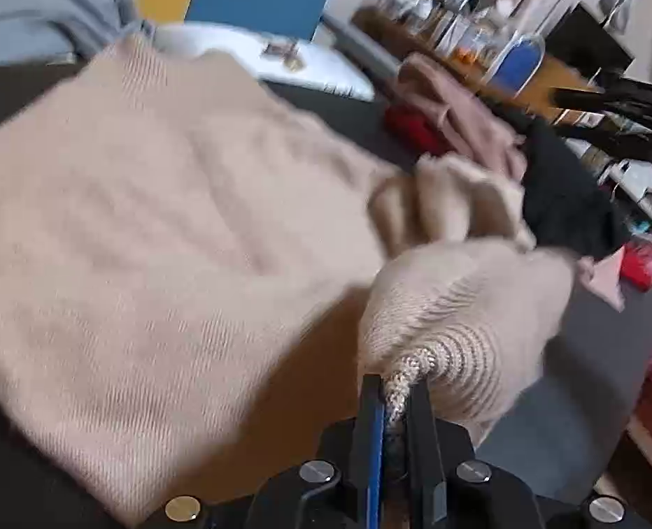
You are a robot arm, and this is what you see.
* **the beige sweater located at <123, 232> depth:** 24.6 cm
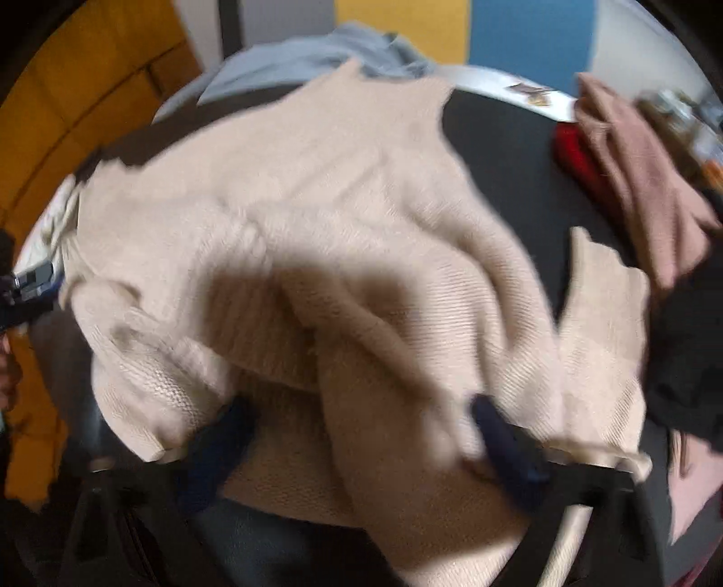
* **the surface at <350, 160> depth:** 17.7 cm
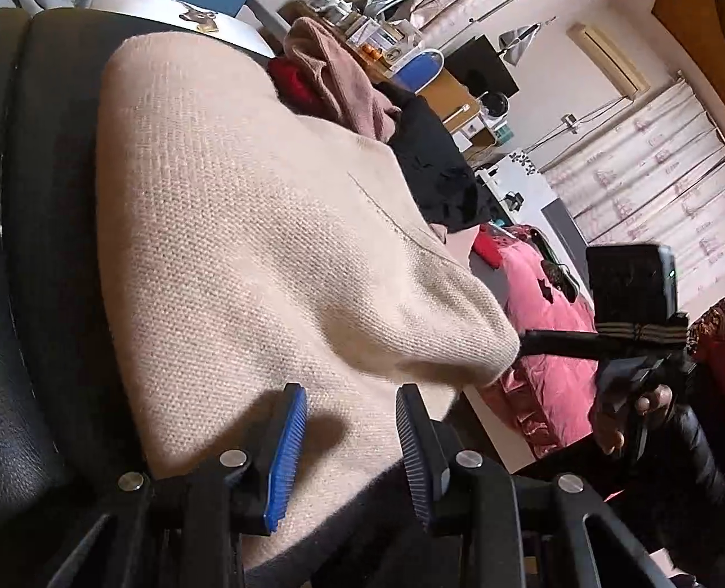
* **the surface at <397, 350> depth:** 15.2 cm
